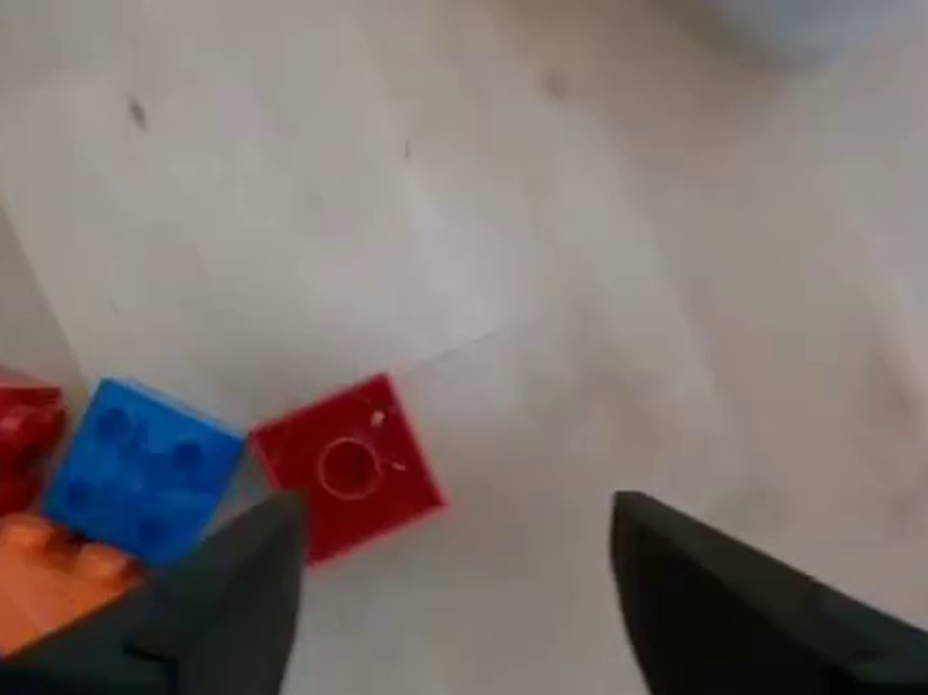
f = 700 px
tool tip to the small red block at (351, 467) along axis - 4.0 centimetres
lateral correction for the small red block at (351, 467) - left
